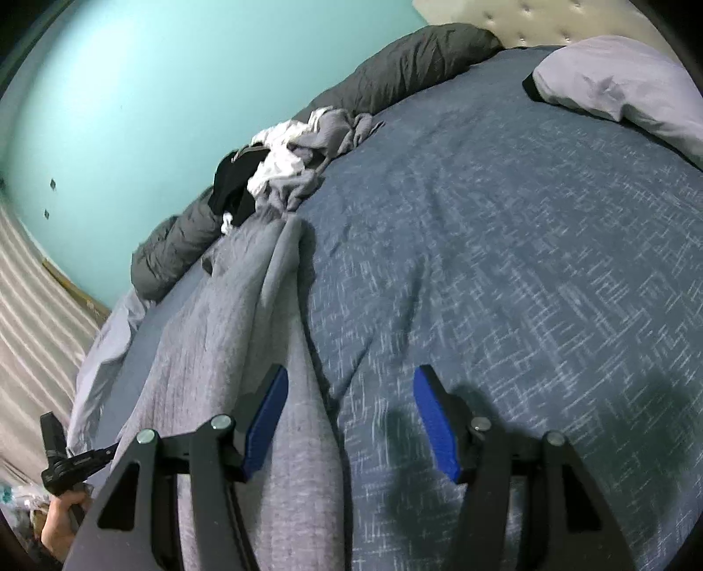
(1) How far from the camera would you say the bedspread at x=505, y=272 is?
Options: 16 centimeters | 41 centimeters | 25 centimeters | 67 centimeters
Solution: 16 centimeters
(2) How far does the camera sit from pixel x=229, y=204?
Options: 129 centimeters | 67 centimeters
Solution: 67 centimeters
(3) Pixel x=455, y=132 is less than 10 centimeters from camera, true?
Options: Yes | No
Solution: No
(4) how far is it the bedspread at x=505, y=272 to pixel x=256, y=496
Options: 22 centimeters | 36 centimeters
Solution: 22 centimeters
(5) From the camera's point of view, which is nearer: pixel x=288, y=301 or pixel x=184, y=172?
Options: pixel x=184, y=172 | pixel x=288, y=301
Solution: pixel x=288, y=301
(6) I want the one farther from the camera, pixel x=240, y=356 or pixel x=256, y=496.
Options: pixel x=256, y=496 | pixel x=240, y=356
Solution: pixel x=240, y=356
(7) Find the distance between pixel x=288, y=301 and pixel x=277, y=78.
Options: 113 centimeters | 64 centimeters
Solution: 113 centimeters
